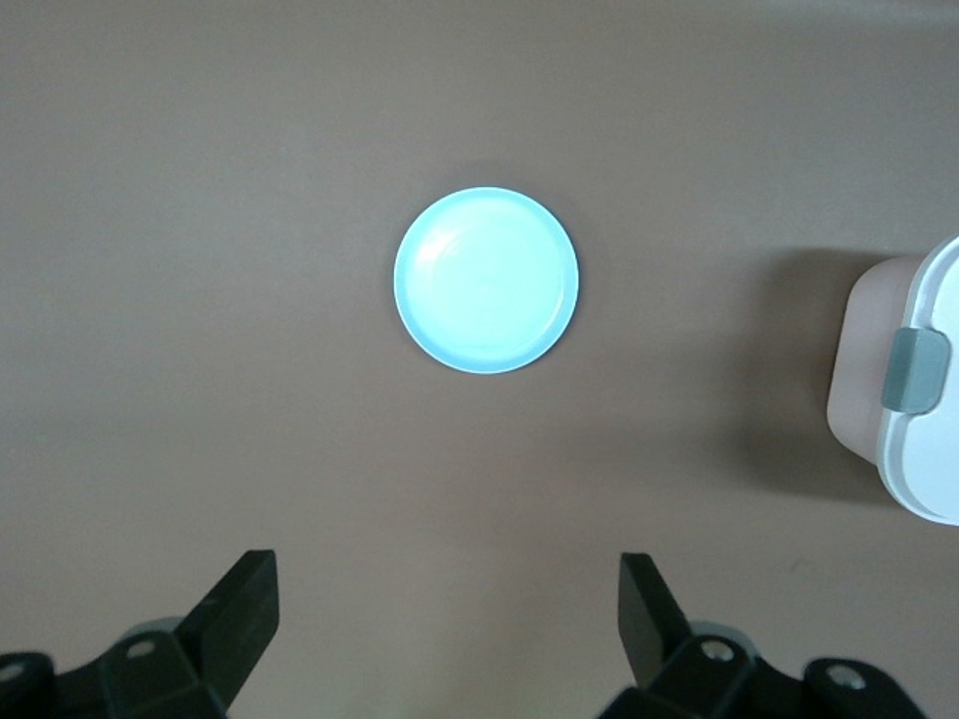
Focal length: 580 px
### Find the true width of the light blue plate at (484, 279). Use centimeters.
18.7 centimeters

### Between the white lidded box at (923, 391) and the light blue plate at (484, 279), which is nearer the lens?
the white lidded box

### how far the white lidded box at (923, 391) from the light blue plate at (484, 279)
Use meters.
0.383 meters

